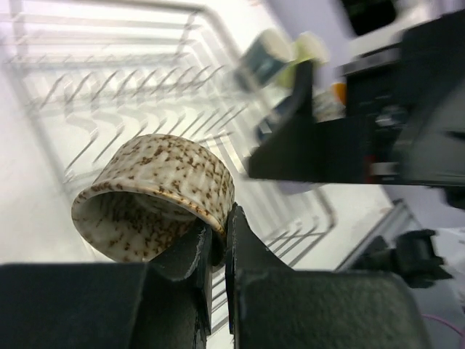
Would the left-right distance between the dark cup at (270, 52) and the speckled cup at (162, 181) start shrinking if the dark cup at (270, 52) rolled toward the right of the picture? No
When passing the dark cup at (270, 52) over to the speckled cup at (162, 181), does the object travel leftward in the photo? Yes
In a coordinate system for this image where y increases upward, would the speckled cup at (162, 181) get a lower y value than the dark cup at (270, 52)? Yes
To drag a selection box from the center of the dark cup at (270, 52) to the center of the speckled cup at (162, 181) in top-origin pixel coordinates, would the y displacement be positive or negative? Positive
